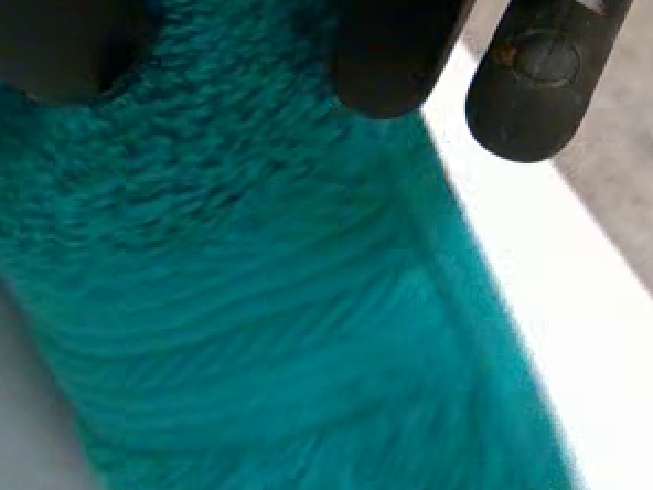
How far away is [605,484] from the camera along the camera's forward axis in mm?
415

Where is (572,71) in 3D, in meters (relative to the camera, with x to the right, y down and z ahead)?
(0.034, -0.024, 0.121)

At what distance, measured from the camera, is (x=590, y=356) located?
0.491 metres

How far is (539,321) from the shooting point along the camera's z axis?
1.524 feet

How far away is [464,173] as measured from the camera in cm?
50.8

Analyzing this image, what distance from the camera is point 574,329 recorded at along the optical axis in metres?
0.493

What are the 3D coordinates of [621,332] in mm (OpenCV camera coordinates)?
(177, 51, 550)

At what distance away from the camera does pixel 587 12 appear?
121mm

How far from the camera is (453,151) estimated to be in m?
0.518

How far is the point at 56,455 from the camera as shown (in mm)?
216

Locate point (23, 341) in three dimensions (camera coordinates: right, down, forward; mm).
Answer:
(-79, 25, 225)

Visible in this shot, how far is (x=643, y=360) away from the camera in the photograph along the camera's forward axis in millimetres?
548
